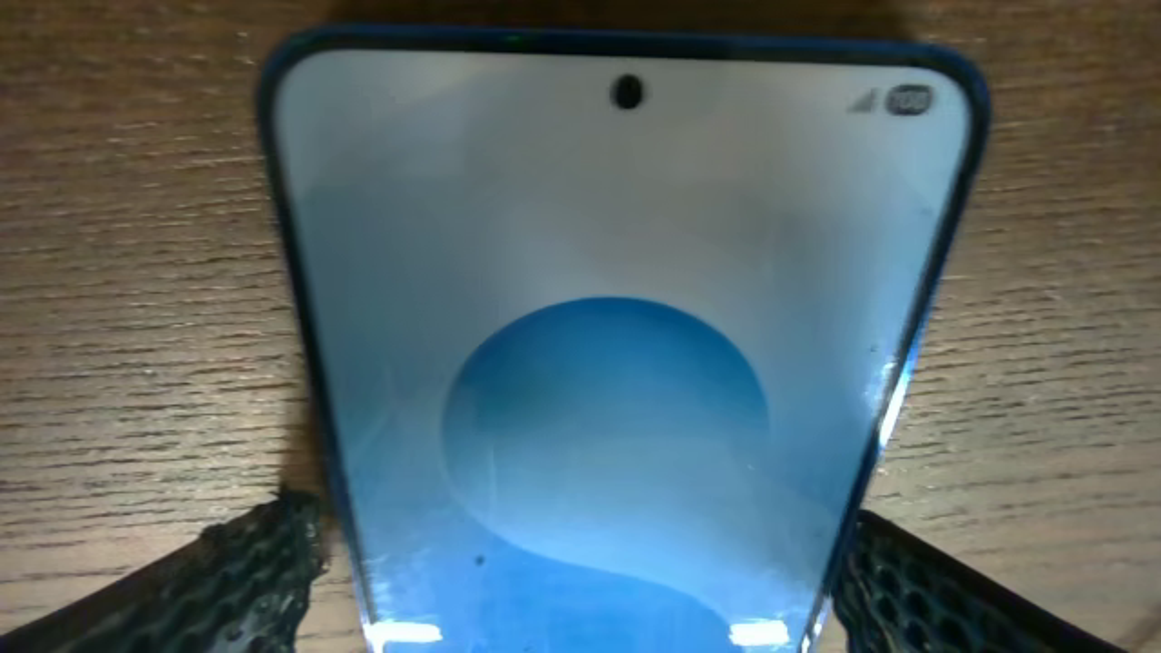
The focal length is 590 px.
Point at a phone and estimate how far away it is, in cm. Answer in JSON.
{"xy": [619, 224], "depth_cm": 6.4}
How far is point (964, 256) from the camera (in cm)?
7.8
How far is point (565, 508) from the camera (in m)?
0.083
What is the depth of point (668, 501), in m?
0.083
